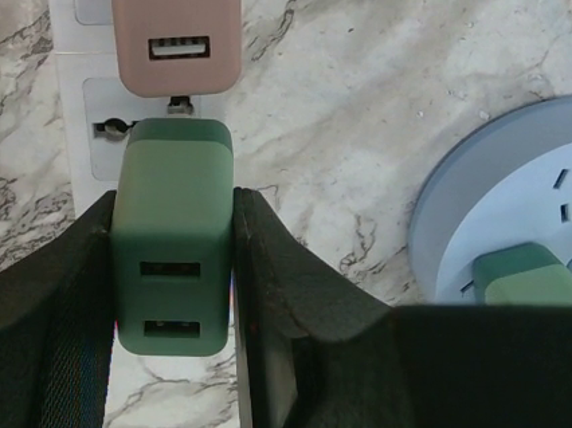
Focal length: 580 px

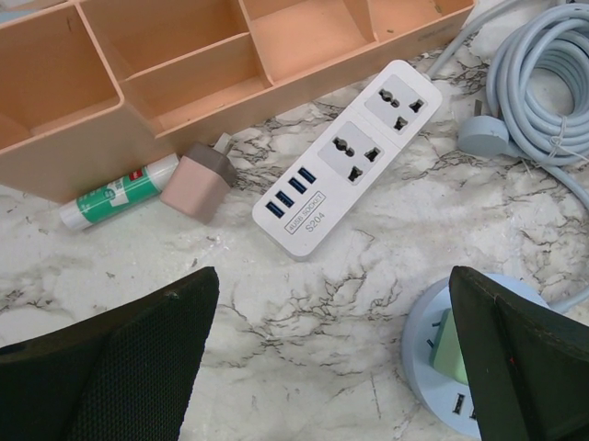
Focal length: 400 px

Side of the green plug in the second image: right.
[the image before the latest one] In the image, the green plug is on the left.
